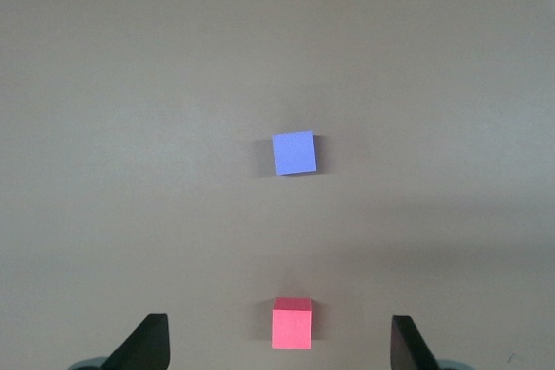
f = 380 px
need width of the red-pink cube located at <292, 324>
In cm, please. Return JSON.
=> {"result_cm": 6.2}
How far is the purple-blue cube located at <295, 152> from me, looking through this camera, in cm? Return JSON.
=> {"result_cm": 56.8}
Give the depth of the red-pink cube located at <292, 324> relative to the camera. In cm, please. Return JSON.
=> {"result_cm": 58.4}
